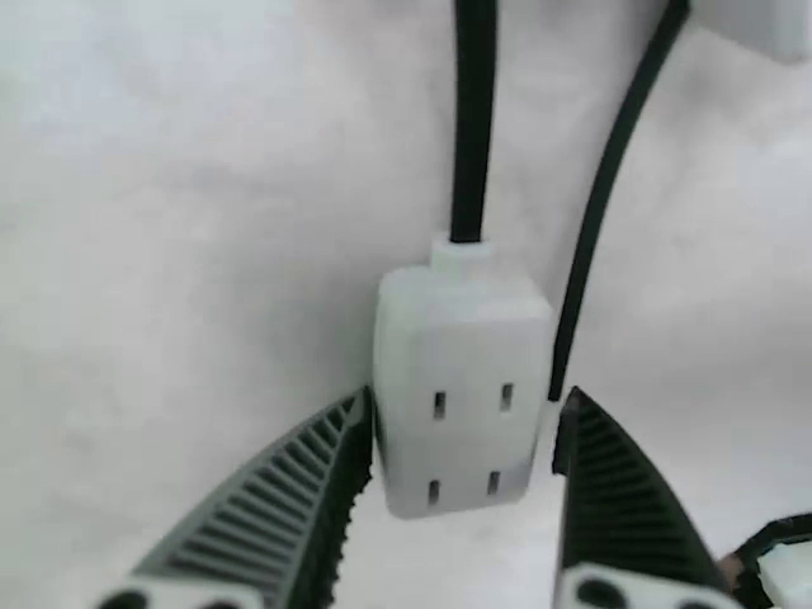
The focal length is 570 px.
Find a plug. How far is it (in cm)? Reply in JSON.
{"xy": [463, 324], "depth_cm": 10.5}
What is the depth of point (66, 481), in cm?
13.3
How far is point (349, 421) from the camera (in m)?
0.112
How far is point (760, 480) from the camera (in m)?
0.192
